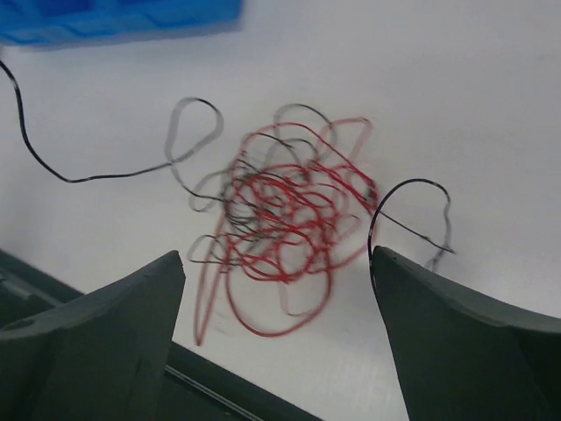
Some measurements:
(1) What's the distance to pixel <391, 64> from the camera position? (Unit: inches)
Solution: 12.6 in
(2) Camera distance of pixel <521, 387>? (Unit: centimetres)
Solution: 6.0 cm
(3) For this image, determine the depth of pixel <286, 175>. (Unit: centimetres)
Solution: 34.8 cm
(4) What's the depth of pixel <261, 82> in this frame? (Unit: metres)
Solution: 0.377 m
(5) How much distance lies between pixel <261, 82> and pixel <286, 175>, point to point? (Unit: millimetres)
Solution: 114 mm
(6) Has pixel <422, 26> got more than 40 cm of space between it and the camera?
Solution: No
